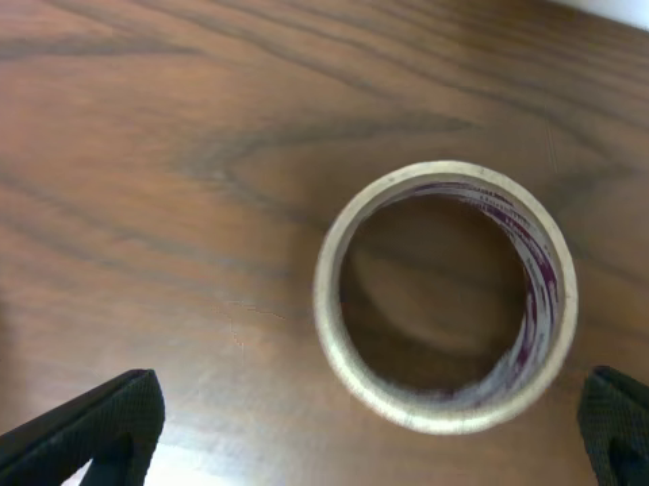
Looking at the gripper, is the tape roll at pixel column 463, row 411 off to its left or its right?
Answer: Right.
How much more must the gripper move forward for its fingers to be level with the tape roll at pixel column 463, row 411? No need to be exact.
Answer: 0.04 m.
